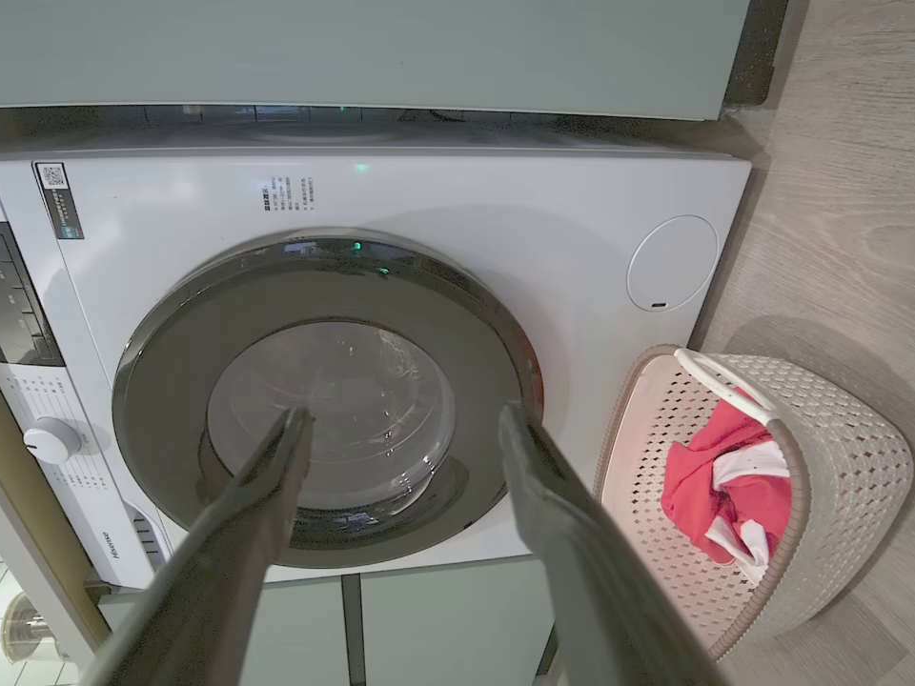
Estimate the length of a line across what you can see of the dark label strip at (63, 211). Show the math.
True size ≈ 6.9 cm
Endpoints: (47, 162), (73, 239)
Apparent size = √((73 - 47)² + (239 - 162)²) = 81 px
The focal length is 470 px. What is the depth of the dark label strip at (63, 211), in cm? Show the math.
Distance = focal length × true size / apparent size = 470 × 6.9 / 81 = 40.0 cm
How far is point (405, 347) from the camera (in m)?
0.548
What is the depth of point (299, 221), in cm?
44.5
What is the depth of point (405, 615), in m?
0.791
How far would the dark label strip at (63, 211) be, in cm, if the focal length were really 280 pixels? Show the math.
Distance = focal length × true size / apparent size = 280 × 6.9 / 81 = 23.9 cm
